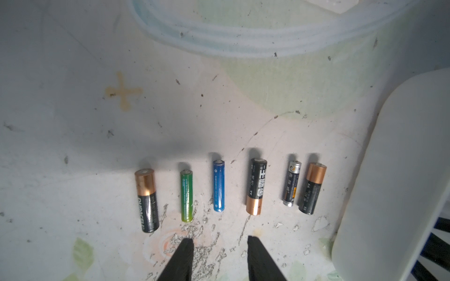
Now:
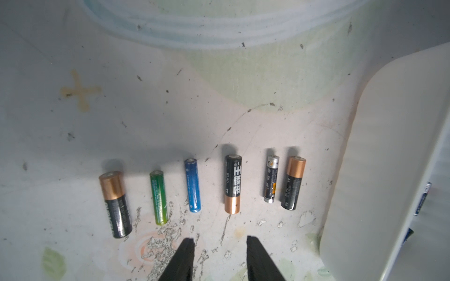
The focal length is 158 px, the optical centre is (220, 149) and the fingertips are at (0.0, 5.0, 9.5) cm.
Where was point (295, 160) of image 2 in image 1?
[316, 167]
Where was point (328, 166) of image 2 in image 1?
[346, 174]
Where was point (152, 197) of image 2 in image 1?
[181, 195]
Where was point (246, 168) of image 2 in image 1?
[268, 171]
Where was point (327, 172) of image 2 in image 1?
[343, 180]
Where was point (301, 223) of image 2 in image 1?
[316, 227]
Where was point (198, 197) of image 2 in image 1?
[223, 197]
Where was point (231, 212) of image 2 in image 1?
[252, 213]
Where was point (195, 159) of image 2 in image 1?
[223, 161]
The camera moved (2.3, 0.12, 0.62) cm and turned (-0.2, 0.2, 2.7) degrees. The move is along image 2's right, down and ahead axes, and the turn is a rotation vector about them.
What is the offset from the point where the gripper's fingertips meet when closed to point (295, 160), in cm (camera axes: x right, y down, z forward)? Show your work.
Same point in image 1: (316, 167)
Lens distortion: small
With the camera's turn undone = (316, 167) rotated by (0.2, -0.2, -2.7) degrees = (316, 162)
Shift in x = 316 - 295 = 21 px
Pixels from centre = 316 - 220 = 96 px
Depth = (focal length * move right - pixels from centre * move ahead) / shift = (158 * 2.3 - 96 * 0.62) / 21 = (363.4 - 59.52) / 21 = 303.88 / 21 = 14.5 cm
Right of the camera = (x - centre x) * depth / focal length = (295 - 220) * 14.5 / 158 = 6.9 cm
Down from the camera = (y - centre y) * depth / focal length = (160 - 149) * 14.5 / 158 = 1.0 cm
Offset = (right, down, depth) - fingertips = (6.9, 1.0, 14.5) - (0.0, 5.0, 9.5) = (6.9, -4.0, 5.0) cm
If I closed now, would that point be between the fingertips? no
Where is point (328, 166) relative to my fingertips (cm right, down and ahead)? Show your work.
Same point in image 1: (346, 174)
Lens distortion: small
With the camera's turn undone = (346, 174) rotated by (0.2, -0.2, -2.7) degrees = (346, 167)
Shift in x = 346 - 328 = 18 px
Pixels from centre = 346 - 220 = 126 px
Depth = (focal length * move right - pixels from centre * move ahead) / shift = (158 * 2.3 - 126 * 0.62) / 18 = (363.4 - 78.12) / 18 = 285.28 / 18 = 15.8 cm
Right of the camera = (x - centre x) * depth / focal length = (328 - 220) * 15.8 / 158 = 10.8 cm
Down from the camera = (y - centre y) * depth / focal length = (166 - 149) * 15.8 / 158 = 1.7 cm
Offset = (right, down, depth) - fingertips = (10.8, 1.7, 15.8) - (0.0, 5.0, 9.5) = (10.8, -3.3, 6.3) cm
If I closed now, would that point be between the fingertips? no
